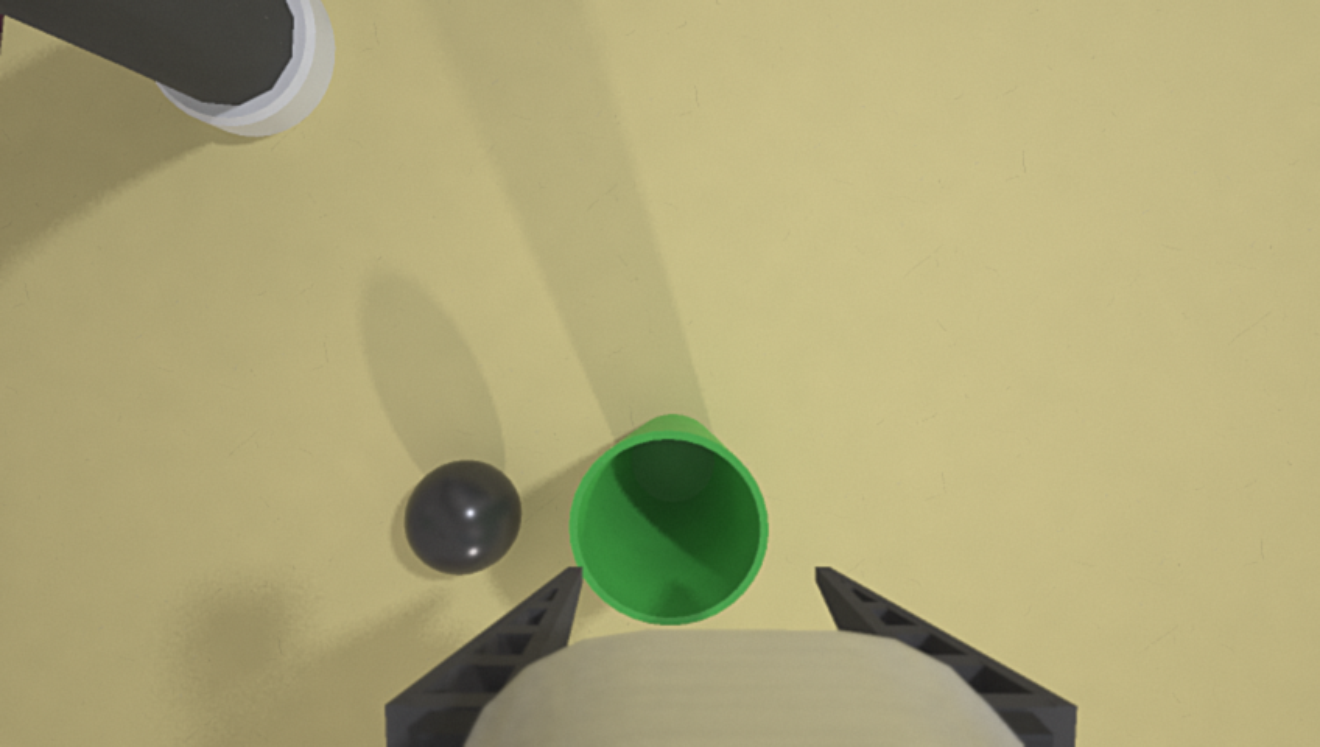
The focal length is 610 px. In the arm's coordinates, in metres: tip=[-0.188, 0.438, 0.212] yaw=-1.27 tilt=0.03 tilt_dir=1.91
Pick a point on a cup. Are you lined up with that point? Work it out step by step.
Cup: at (668, 523)
Where the gripper would land: (690, 451)
Offset right in the picture ~ -0.011 m
Offset up in the picture ~ -0.030 m
Picture right, in the arm's axes = (cos(yaw), sin(yaw)) = (cos(-1.27), sin(-1.27)) = (0.296, -0.955)
Picture up, in the arm's axes = (-sin(yaw), cos(yaw)) = (0.955, 0.296)
Move = offset right * picture right + offset up * picture up = -0.011 * (0.296, -0.955) + (-0.030) * (0.955, 0.296) = (-0.032, 0.002) m
Goal = tip + move = (-0.188, 0.438) + (-0.032, 0.002) = (-0.220, 0.440) m
Distance to move = sqrt((-0.032)**2 + 0.002**2) = 0.032 m
Lined up (within 0.02 m)? 0.032 >= 0.02, so no
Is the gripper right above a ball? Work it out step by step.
Ball: at (463, 517)
Where the gripper would land: (690, 451)
Offset right in the picture ~ -0.106 m
Offset up in the picture ~ -0.021 m
Picture right, in the arm's axes = (cos(yaw), sin(yaw)) = (cos(-1.27), sin(-1.27)) = (0.296, -0.955)
Picture up, in the arm's axes = (-sin(yaw), cos(yaw)) = (0.955, 0.296)
Move = offset right * picture right + offset up * picture up = -0.106 * (0.296, -0.955) + (-0.021) * (0.955, 0.296) = (-0.051, 0.095) m
Goal = tip + move = (-0.188, 0.438) + (-0.051, 0.095) = (-0.239, 0.533) m
Distance to move = sqrt((-0.051)**2 + 0.095**2) = 0.108 m
Lined up (within 0.02 m)? 0.108 >= 0.02, so no
